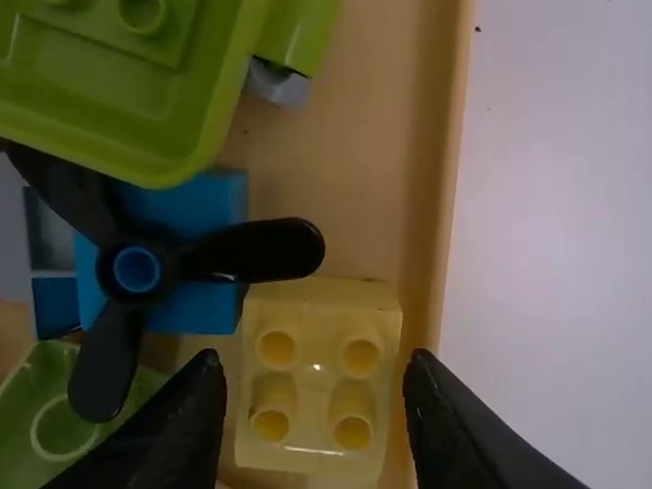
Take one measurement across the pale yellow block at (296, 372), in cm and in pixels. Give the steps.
Physical size ≈ 3.1 cm
Edges: (239, 365), (393, 385)
Size in the image = √((393 − 239)² + (385 − 365)²) = 155 px
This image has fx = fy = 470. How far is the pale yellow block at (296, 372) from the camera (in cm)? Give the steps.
Depth = focal length × physical size ÷ size in the image = 470 × 3.1 ÷ 155 = 9.4 cm
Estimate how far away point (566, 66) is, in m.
0.103
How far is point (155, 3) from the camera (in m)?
0.078
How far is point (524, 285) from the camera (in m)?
0.112
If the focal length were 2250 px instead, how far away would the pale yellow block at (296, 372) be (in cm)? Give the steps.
Depth = focal length × physical size ÷ size in the image = 2250 × 3.1 ÷ 155 = 45.0 cm
